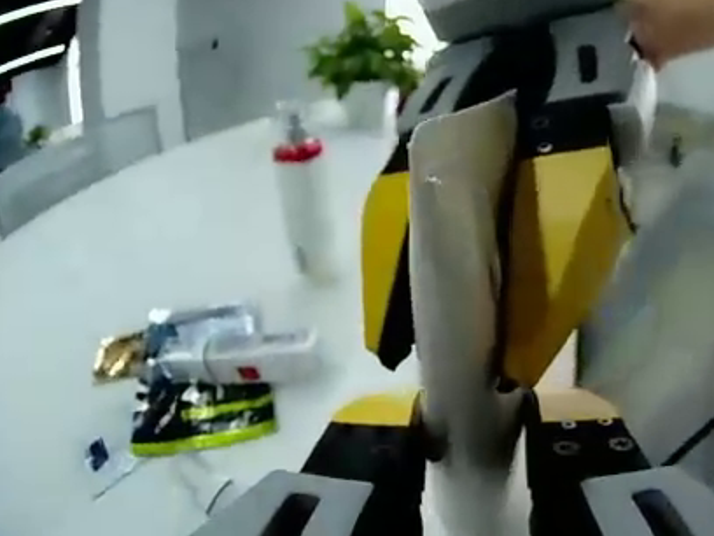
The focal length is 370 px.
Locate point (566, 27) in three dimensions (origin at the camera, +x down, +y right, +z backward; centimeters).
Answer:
(-8.7, 7.0, -9.7)

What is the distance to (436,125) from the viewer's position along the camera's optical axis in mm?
67

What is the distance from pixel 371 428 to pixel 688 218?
9.71 inches

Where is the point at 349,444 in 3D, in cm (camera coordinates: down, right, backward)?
(4.2, -0.4, -8.3)

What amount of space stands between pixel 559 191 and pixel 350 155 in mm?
727

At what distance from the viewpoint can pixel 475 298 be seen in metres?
0.068

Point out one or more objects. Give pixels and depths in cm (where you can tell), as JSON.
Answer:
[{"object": "white table", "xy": [79, 272]}, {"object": "large white tube", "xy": [454, 202], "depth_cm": 6.4}, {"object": "pump bottle", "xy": [298, 198], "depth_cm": 30.5}, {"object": "potted plant", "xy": [364, 53], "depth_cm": 90.9}, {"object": "green-black sachet", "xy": [202, 414], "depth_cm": 23.1}]

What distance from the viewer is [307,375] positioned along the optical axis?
10.25 inches

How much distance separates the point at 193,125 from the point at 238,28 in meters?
1.032

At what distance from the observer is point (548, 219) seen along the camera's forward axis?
0.065 metres

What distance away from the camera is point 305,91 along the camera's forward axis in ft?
8.547

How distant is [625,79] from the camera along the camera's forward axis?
0.227ft

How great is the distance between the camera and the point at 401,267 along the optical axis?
83 mm

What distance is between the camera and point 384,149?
2.547ft

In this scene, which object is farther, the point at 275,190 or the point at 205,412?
the point at 275,190

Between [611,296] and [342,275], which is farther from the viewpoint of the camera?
[342,275]

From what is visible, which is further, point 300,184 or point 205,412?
point 300,184

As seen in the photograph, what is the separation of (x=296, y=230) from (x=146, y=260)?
266 mm
